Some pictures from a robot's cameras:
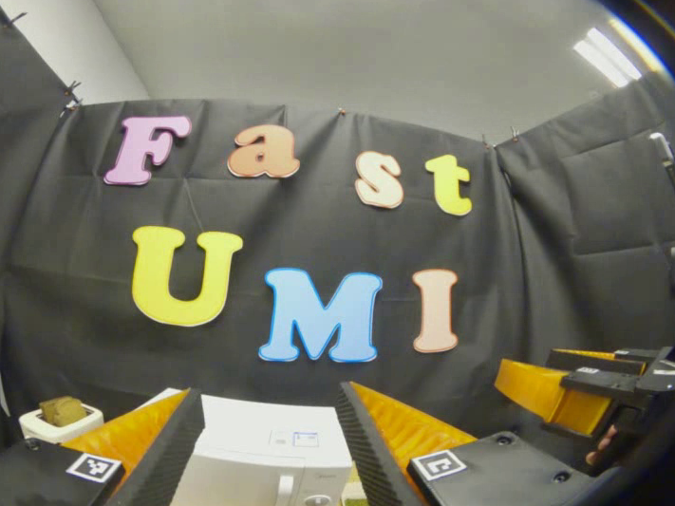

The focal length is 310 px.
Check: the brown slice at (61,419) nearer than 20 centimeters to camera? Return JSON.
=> {"answer": false}
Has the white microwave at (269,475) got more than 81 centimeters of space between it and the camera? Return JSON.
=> {"answer": false}
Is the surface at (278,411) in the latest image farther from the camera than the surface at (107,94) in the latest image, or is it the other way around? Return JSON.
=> {"answer": "surface at (107,94) in the latest image"}
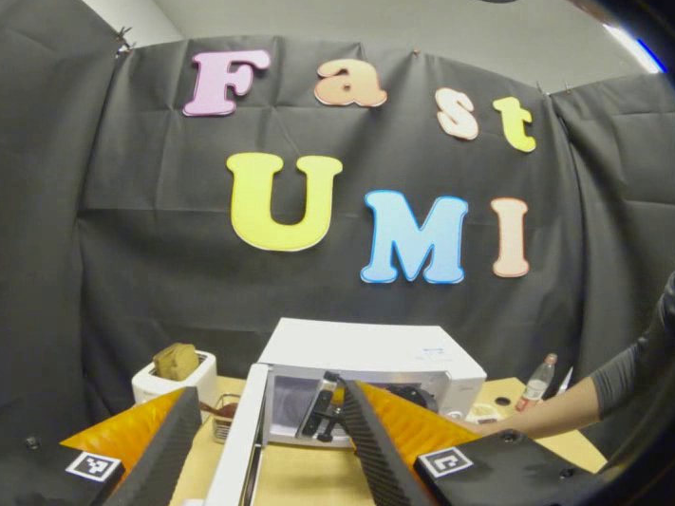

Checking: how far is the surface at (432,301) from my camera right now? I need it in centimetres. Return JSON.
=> {"answer_cm": 97.7}
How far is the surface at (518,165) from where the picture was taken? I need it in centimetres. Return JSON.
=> {"answer_cm": 100.4}
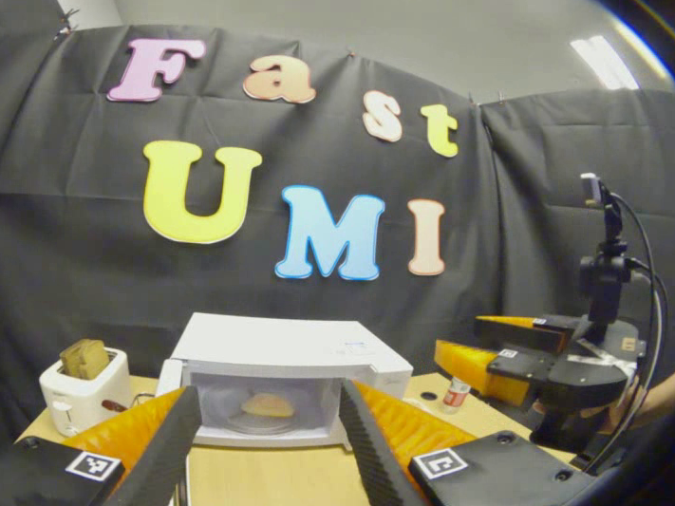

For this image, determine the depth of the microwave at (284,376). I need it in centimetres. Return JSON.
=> {"answer_cm": 47.5}
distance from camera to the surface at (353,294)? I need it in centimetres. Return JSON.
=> {"answer_cm": 101.7}
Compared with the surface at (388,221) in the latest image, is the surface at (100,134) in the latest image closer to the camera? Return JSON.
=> {"answer": true}
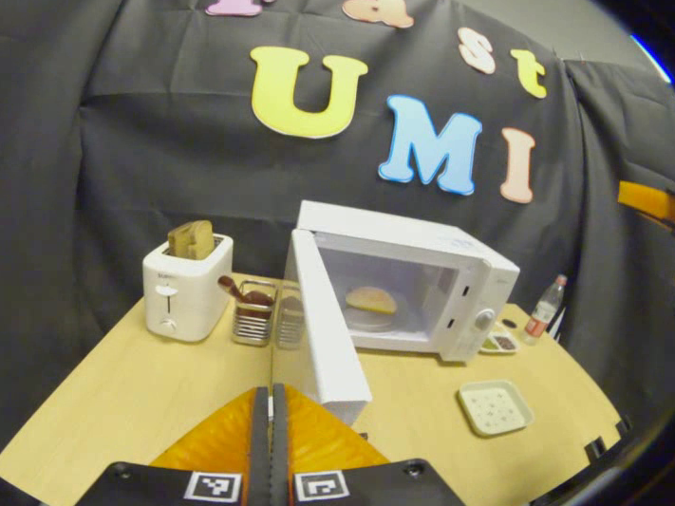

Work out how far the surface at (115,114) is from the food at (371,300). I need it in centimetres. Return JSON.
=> {"answer_cm": 88.7}
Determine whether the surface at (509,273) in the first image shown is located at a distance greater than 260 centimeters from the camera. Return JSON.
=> {"answer": false}
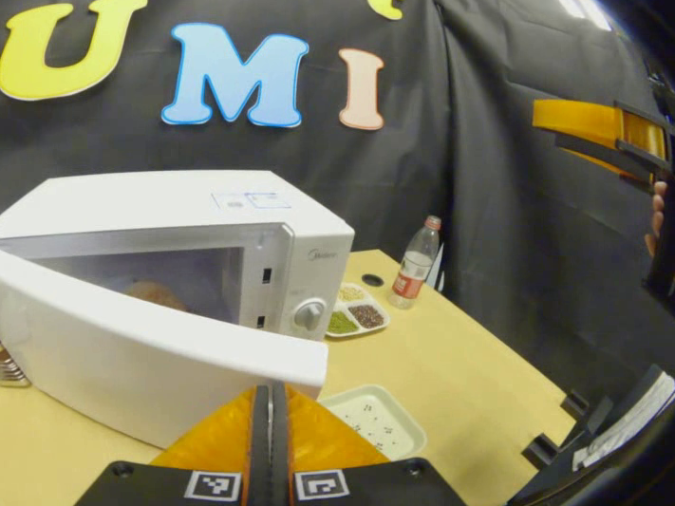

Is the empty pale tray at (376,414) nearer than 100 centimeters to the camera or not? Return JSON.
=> {"answer": true}
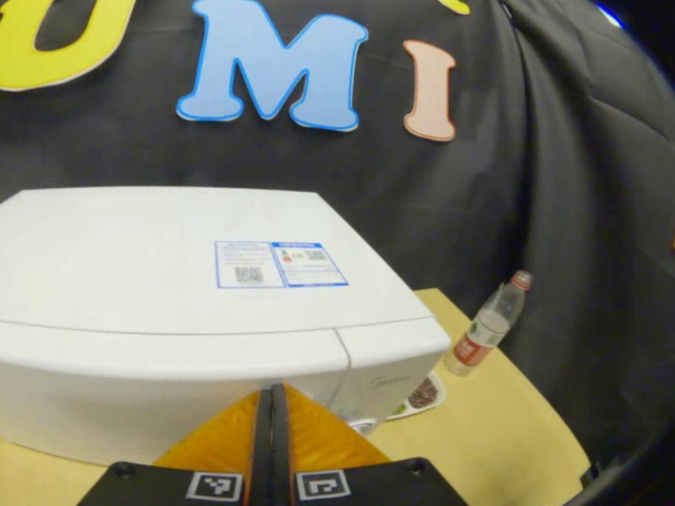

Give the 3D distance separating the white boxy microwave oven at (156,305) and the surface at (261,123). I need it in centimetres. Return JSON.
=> {"answer_cm": 45.7}
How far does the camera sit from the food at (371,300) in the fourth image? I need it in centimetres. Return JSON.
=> {"answer_cm": 67.8}
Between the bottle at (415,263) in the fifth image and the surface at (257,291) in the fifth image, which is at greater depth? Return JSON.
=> {"answer": "bottle at (415,263) in the fifth image"}
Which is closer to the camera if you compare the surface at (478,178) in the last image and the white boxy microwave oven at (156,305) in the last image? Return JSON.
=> {"answer": "white boxy microwave oven at (156,305) in the last image"}
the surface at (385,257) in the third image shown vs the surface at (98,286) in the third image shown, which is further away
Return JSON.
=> {"answer": "surface at (385,257) in the third image shown"}
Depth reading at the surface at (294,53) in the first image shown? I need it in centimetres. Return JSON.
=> {"answer_cm": 204.3}
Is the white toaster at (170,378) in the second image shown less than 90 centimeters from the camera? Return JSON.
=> {"answer": true}
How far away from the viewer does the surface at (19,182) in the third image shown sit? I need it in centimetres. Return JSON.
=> {"answer_cm": 47.0}
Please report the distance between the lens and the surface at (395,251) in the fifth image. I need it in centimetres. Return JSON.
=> {"answer_cm": 109.7}
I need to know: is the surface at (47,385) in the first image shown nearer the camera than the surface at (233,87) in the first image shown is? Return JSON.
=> {"answer": true}
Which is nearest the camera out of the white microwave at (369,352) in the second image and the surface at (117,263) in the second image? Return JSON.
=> {"answer": "white microwave at (369,352) in the second image"}
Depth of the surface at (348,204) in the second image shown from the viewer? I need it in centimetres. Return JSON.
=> {"answer_cm": 93.3}
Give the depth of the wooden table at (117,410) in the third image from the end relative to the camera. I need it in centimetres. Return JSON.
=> {"answer_cm": 29.8}
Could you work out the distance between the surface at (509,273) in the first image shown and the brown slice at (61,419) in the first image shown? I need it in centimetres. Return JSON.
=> {"answer_cm": 149.2}
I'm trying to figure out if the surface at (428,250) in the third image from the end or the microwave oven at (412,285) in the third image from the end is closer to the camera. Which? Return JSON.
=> {"answer": "surface at (428,250) in the third image from the end"}
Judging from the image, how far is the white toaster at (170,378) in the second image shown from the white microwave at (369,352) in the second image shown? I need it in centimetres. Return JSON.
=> {"answer_cm": 42.5}
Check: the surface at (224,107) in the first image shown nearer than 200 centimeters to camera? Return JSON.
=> {"answer": true}
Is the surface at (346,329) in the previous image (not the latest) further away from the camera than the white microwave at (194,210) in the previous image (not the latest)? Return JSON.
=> {"answer": true}
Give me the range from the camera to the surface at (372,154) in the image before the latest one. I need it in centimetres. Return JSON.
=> {"answer_cm": 89.8}
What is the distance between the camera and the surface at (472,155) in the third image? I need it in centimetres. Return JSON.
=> {"answer_cm": 127.2}
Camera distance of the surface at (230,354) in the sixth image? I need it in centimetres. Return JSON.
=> {"answer_cm": 13.1}
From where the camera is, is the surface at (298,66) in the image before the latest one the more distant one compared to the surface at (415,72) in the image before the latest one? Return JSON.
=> {"answer": false}
